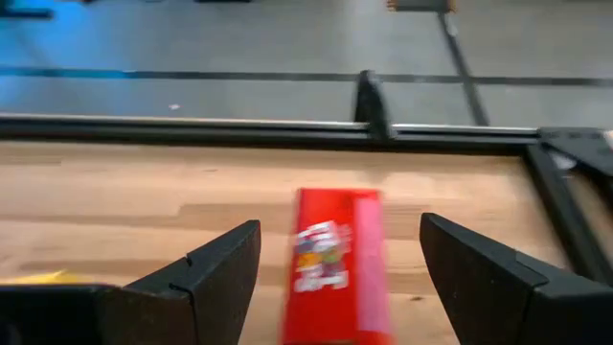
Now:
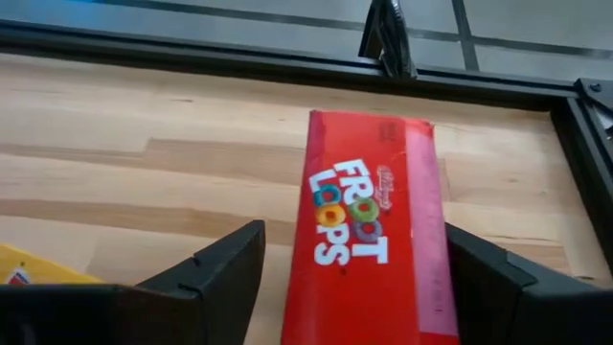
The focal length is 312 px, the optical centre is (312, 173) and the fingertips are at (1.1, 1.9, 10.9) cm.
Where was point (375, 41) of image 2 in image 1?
[361, 109]
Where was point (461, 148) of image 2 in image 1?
[443, 194]
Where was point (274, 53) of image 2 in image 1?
[276, 127]
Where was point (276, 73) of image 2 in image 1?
[280, 142]
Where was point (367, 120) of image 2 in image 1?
[333, 193]
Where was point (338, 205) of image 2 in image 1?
[313, 253]
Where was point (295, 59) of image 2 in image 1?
[294, 131]
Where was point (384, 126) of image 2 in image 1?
[345, 196]
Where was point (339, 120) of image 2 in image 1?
[315, 194]
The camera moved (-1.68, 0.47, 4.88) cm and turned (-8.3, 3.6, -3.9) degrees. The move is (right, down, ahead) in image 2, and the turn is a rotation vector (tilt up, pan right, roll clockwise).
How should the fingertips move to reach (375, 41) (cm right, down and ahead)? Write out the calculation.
Same point in image 1: (361, 109)
Lens distortion: small
Without the rotation = (361, 109) rotated by (8.3, -3.6, 3.9) degrees = (349, 64)
Disparity in x = 349 - 375 = -26 px
Pixels from centre = 349 - 312 = 37 px
Depth = (focal length · move right - pixels from centre · move ahead) / disparity = (312 · (-1.68) - 37 · 4.88) / (-26) = (-524.16 - 180.56) / (-26) = -704.72 / (-26) = 27.1 cm
Right of the camera = (x - centre x) · depth / focal length = (375 - 312) · 27.1 / 312 = 5.5 cm
Down from the camera = (y - centre y) · depth / focal length = (41 - 173) · 27.1 / 312 = -11.5 cm
Offset = (right, down, depth) - fingertips = (5.5, -11.5, 27.1) - (1.1, 1.9, 10.9) = (4.4, -13.4, 16.2) cm
Would closing now pinch that exact spot? no
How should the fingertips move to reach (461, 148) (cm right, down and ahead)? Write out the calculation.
Same point in image 1: (443, 194)
Lens distortion: small
Without the rotation = (443, 194) rotated by (8.3, -3.6, 3.9) degrees = (420, 157)
Disparity in x = 420 - 461 = -41 px
Pixels from centre = 420 - 312 = 108 px
Depth = (focal length · move right - pixels from centre · move ahead) / disparity = (312 · (-1.68) - 108 · 4.88) / (-41) = (-524.16 - 527.04) / (-41) = -1051.2 / (-41) = 25.6 cm
Right of the camera = (x - centre x) · depth / focal length = (461 - 312) · 25.6 / 312 = 12.2 cm
Down from the camera = (y - centre y) · depth / focal length = (148 - 173) · 25.6 / 312 = -2.1 cm
Offset = (right, down, depth) - fingertips = (12.2, -2.1, 25.6) - (1.1, 1.9, 10.9) = (11.1, -4.0, 14.7) cm
Would closing now pinch that exact spot? no
